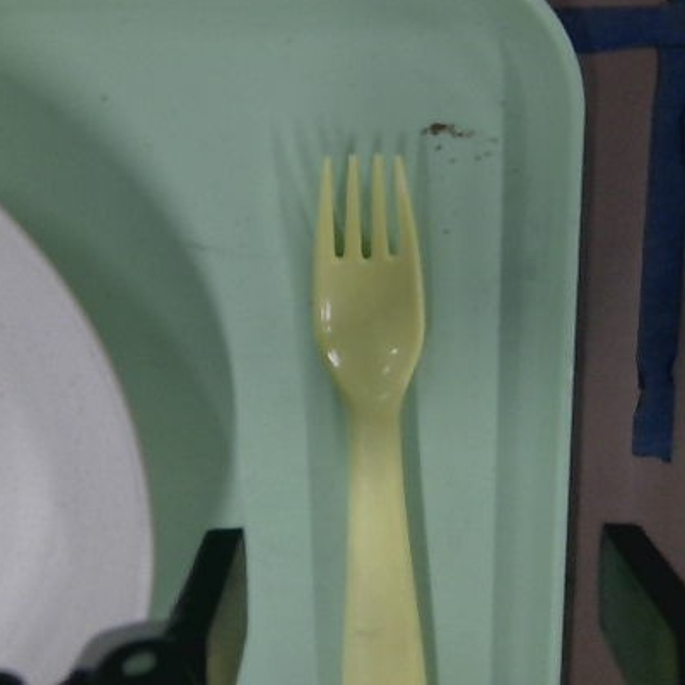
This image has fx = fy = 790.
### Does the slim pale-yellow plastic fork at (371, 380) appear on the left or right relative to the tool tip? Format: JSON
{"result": "left"}

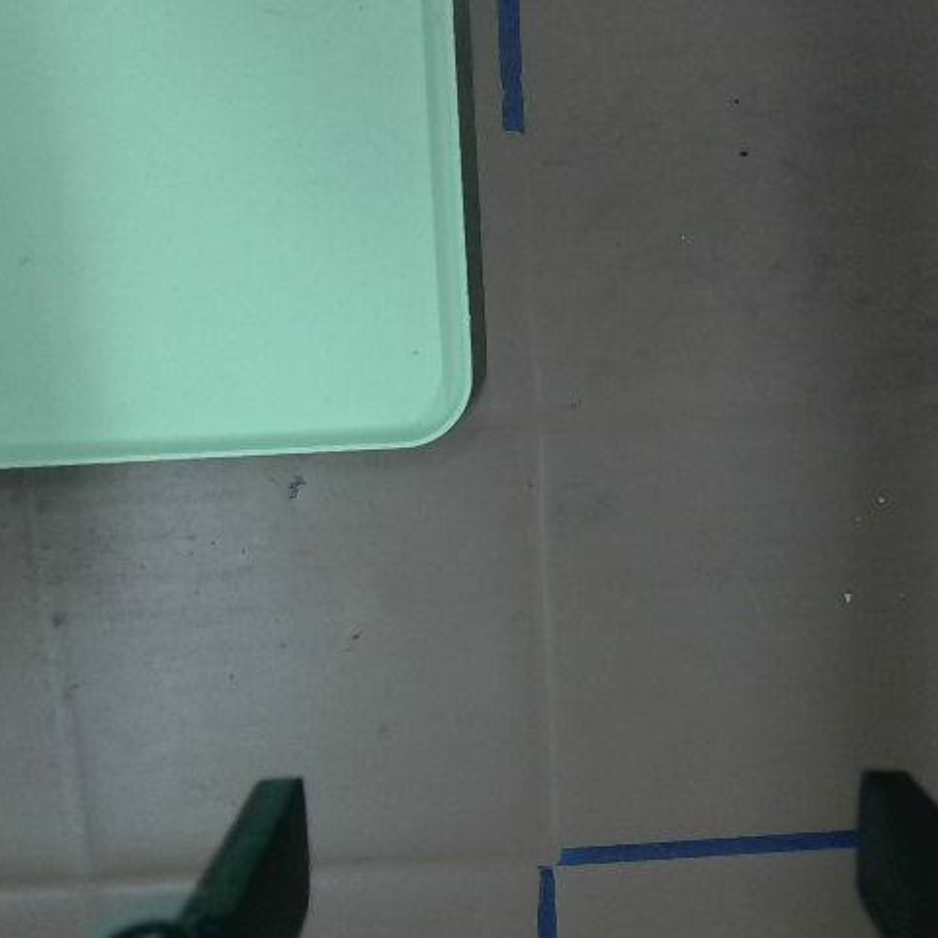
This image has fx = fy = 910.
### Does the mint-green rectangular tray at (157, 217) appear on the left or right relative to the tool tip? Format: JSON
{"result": "left"}

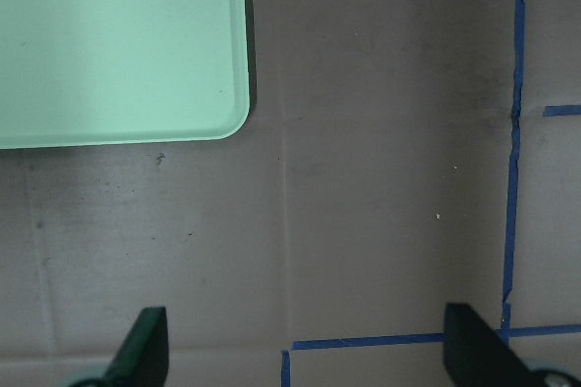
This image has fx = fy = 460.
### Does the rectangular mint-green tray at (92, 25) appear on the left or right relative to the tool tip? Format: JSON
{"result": "left"}

